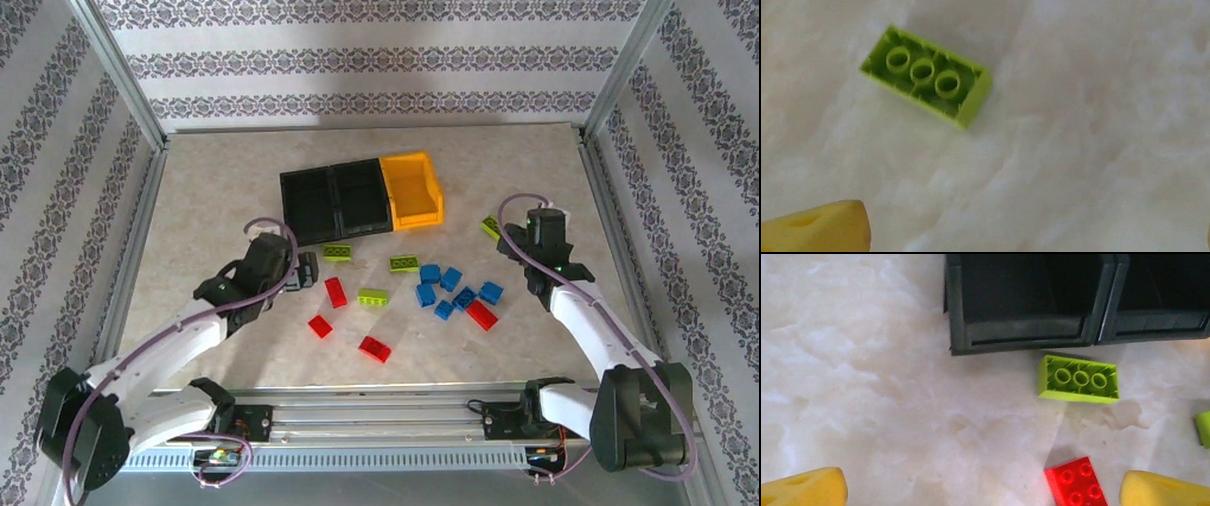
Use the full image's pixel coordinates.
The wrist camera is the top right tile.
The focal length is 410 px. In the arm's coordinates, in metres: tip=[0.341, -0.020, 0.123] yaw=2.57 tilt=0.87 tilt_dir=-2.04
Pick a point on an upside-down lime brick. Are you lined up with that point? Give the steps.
Upside-down lime brick: at (926, 74)
Spot straight below the gripper: (1066, 233)
Error right in the picture: about -0.073 m
Error up in the picture: about 0.082 m
Picture right, in the arm's axes = (cos(yaw), sin(yaw)) = (cos(2.57), sin(2.57)) = (-0.841, 0.541)
Picture up, in the arm's axes = (-sin(yaw), cos(yaw)) = (-0.541, -0.841)
Move = error right * picture right + error up * picture up = -0.073 * (-0.841, 0.541) + 0.082 * (-0.541, -0.841) = (0.017, -0.108) m
Goal = tip + move = (0.341, -0.020) + (0.017, -0.108) = (0.358, -0.128) m
Length of the move = sqrt(0.017^2 + (-0.108)^2) = 0.109 m
Lined up (within 0.02 m)? 0.109 >= 0.02, so no
